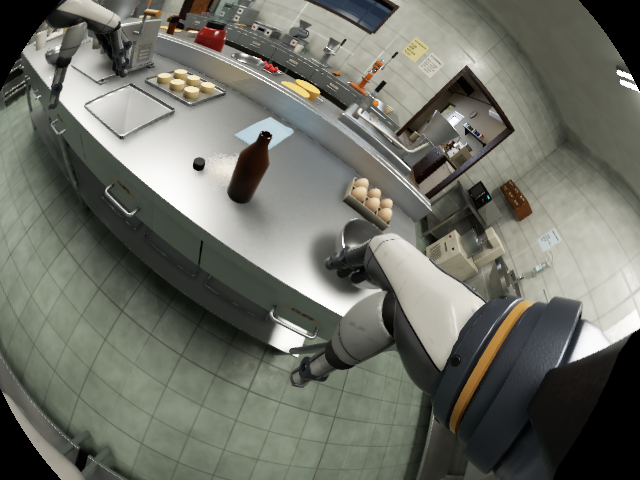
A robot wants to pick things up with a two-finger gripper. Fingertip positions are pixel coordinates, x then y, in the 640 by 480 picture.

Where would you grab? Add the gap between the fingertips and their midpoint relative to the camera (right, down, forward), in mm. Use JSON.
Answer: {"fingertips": [[188, 165], [208, 167]], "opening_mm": 44, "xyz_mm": [-250, -151, 370]}

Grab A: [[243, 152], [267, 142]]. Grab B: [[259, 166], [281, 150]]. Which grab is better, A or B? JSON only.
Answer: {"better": "A", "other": "slips"}

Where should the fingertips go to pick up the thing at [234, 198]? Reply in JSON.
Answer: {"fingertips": [[247, 136], [277, 159]]}

